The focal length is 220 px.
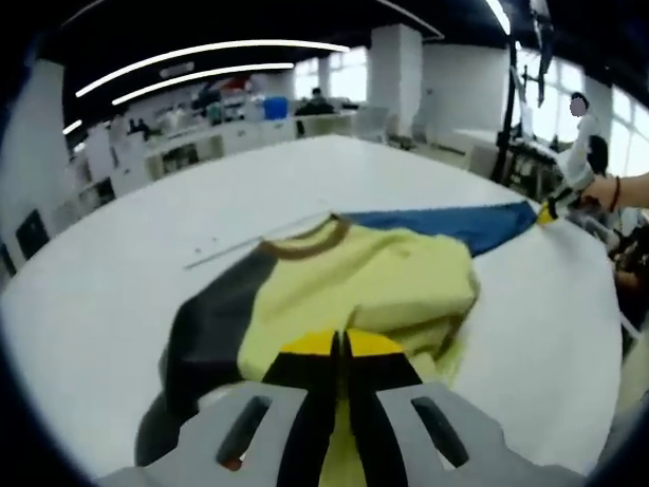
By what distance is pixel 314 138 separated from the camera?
93.2cm

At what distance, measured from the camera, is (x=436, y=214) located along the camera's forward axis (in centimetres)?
34.6

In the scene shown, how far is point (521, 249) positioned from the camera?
0.258 metres

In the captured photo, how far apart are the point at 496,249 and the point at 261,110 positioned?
2.661m

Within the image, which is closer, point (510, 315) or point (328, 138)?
point (510, 315)

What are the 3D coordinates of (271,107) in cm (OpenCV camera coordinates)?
(-60.0, -146.1, 206.1)

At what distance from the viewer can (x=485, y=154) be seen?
4.585ft

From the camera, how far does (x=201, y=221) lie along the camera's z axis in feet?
1.208

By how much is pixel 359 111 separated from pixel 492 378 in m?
2.394

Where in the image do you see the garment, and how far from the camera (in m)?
(351, 288), 0.226 m

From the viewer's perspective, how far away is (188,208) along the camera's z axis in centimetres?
41.6

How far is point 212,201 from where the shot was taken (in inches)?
17.12

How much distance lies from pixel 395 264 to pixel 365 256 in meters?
0.038

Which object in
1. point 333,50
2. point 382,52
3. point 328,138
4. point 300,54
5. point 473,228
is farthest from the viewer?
point 300,54

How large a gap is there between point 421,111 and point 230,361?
4.715m

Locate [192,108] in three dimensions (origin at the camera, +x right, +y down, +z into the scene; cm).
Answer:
(-332.3, -326.9, 409.5)

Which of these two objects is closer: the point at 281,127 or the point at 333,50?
the point at 281,127

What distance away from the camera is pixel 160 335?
0.178 metres
